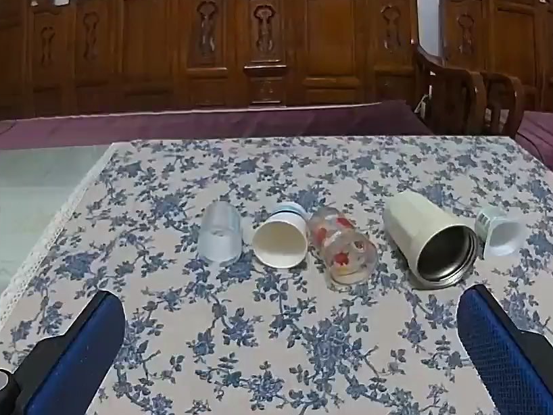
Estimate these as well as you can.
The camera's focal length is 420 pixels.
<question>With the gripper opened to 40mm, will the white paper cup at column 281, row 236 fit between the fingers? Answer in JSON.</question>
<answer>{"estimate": false}</answer>
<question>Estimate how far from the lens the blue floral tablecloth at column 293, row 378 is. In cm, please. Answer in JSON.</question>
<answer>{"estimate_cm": 37.6}</answer>
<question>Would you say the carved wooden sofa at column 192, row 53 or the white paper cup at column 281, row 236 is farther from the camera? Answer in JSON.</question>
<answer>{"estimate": "carved wooden sofa"}</answer>
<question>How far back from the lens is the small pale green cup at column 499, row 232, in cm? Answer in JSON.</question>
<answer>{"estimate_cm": 53.3}</answer>
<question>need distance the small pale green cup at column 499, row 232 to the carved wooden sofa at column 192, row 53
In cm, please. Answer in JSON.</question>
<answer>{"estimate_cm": 130.7}</answer>
